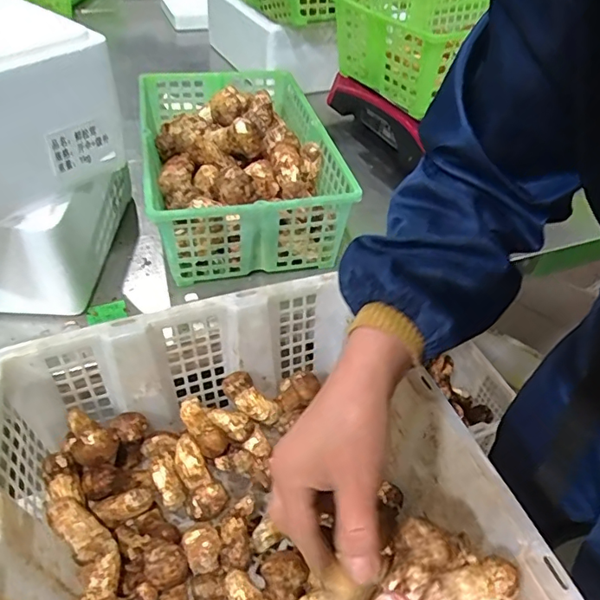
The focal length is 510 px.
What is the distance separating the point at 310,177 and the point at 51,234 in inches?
11.57

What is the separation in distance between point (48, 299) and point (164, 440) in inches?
7.04

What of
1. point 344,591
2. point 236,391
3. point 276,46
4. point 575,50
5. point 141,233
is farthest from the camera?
point 276,46

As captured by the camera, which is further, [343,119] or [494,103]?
[343,119]

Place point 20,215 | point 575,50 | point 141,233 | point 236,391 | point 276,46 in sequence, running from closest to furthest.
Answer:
point 575,50
point 20,215
point 236,391
point 141,233
point 276,46

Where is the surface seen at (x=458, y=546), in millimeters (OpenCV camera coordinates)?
(106, 166, 345)

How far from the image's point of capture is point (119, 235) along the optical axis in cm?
60.2

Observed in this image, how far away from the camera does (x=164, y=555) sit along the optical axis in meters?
0.423

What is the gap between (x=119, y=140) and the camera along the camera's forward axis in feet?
1.524

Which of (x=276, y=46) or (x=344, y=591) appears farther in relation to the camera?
(x=276, y=46)

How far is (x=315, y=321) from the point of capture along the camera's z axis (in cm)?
56.2

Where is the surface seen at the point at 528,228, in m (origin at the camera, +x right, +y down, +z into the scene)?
(0.160, -0.050, 0.359)

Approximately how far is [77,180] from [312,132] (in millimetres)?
297

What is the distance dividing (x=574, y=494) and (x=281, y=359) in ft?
1.024

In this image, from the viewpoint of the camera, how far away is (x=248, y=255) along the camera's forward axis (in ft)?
1.802

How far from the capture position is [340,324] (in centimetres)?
56.3

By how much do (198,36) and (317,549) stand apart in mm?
1053

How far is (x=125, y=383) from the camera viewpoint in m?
0.498

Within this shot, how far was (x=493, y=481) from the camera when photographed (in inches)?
14.78

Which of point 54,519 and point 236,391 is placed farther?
point 236,391

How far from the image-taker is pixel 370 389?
30.8 centimetres

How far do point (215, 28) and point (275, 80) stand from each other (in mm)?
445

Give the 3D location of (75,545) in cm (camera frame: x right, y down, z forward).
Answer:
(-18.9, 20.7, 43.6)
